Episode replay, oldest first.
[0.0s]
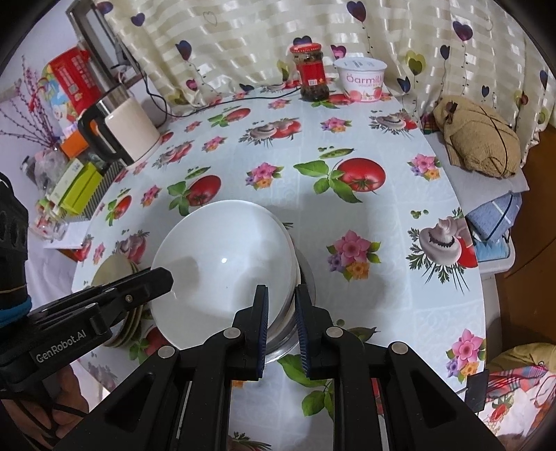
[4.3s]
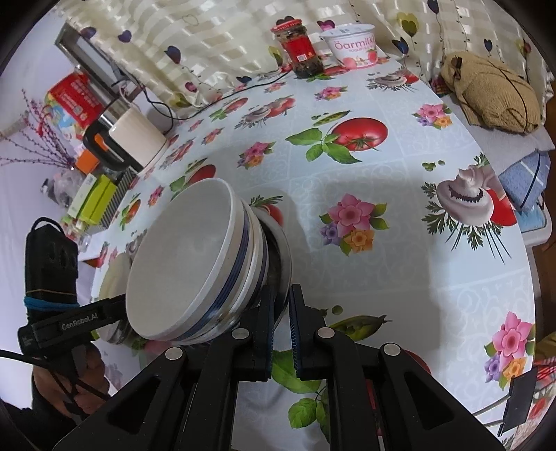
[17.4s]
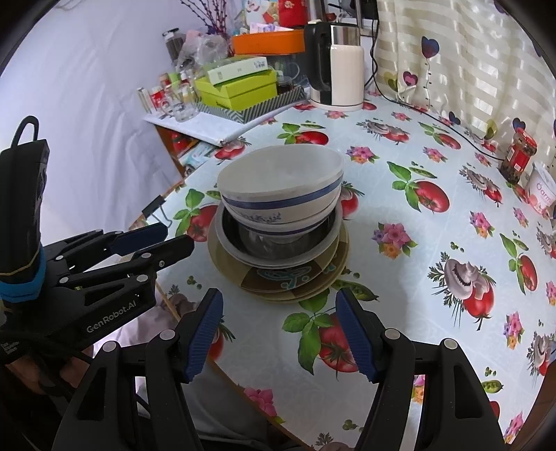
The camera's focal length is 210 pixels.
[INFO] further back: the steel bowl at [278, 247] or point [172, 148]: Point [172, 148].
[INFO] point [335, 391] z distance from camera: 16.1cm.
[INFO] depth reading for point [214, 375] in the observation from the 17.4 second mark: 18.9cm.
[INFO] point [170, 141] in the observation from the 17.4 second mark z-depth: 91.2cm.
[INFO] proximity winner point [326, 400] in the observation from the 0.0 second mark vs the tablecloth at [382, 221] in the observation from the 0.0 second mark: Point [326, 400] in the observation from the 0.0 second mark.
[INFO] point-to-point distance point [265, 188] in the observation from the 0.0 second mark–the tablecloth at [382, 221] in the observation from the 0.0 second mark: 16.5cm.
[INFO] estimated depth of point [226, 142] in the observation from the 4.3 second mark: 34.3cm.
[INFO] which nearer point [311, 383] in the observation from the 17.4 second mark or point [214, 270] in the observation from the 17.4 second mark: Point [311, 383] in the observation from the 17.4 second mark.
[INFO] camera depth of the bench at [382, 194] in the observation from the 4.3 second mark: 16.8cm.
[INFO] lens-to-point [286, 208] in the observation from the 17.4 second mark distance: 14.7cm.
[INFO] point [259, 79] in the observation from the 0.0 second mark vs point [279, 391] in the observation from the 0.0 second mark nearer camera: Point [279, 391] in the observation from the 0.0 second mark.
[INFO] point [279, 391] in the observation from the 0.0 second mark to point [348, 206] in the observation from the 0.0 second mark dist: 22.0cm.
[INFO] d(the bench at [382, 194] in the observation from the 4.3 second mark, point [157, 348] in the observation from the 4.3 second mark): 29.5cm.
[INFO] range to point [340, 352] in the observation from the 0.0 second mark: 6.6cm.
